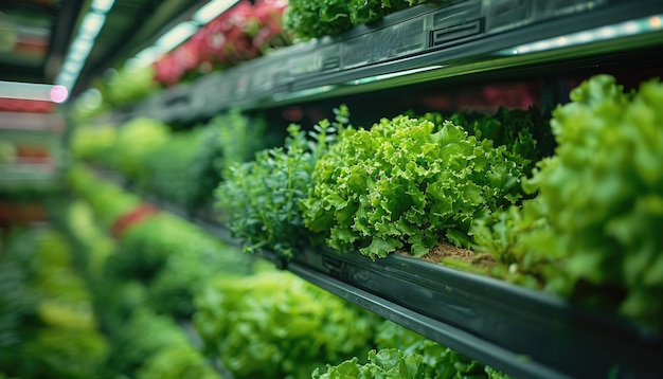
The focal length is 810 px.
Relative to the camera, the dark green herb bunch near [276, 188] sits at a depth of 100.4cm.
End to end, the dark green herb bunch near [276, 188] spans about 21.7cm.
The maximum extent of the leafy green vegetable near [407, 185] is roughly 22.1cm.
